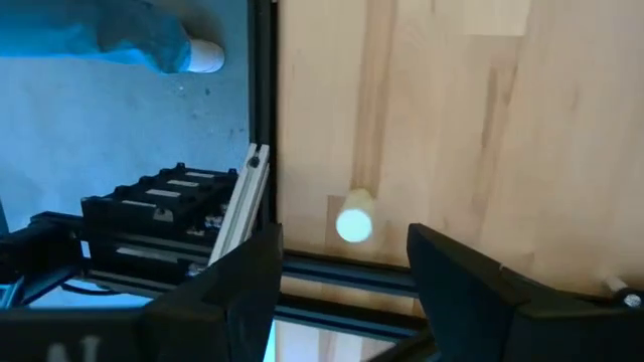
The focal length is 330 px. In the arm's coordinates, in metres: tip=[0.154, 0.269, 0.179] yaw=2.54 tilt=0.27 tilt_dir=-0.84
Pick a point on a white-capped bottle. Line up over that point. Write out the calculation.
White-capped bottle: at (352, 223)
Spot straight below the gripper: (389, 140)
Offset right in the image ≈ -0.018 m
Offset up in the image ≈ -0.053 m
Image right, in the arm's axes = (cos(yaw), sin(yaw)) = (cos(2.54), sin(2.54)) = (-0.824, 0.566)
Image up, in the arm's axes = (-sin(yaw), cos(yaw)) = (-0.566, -0.824)
Move = offset right · image right + offset up · image up = -0.018 · (-0.824, 0.566) + (-0.053) · (-0.566, -0.824) = (0.045, 0.033) m
Target = tip + move = (0.154, 0.269) + (0.045, 0.033) = (0.199, 0.302) m
Distance to move = √(0.045² + 0.033²) = 0.056 m
Lined up before the move (within 0.02 m)? 0.056 ≥ 0.02, so no
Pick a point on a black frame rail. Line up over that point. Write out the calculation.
Black frame rail: at (264, 121)
Spot straight below the gripper: (389, 140)
Offset right in the image ≈ -0.113 m
Offset up in the image ≈ 0.014 m
Image right, in the arm's axes = (cos(yaw), sin(yaw)) = (cos(2.54), sin(2.54)) = (-0.824, 0.566)
Image up, in the arm's axes = (-sin(yaw), cos(yaw)) = (-0.566, -0.824)
Move = offset right · image right + offset up · image up = -0.113 · (-0.824, 0.566) + 0.014 · (-0.566, -0.824) = (0.085, -0.075) m
Target = tip + move = (0.154, 0.269) + (0.085, -0.075) = (0.239, 0.194) m
Distance to move = √(0.085² + (-0.075)²) = 0.113 m
Lined up before the move (within 0.02 m)? 0.113 ≥ 0.02, so no
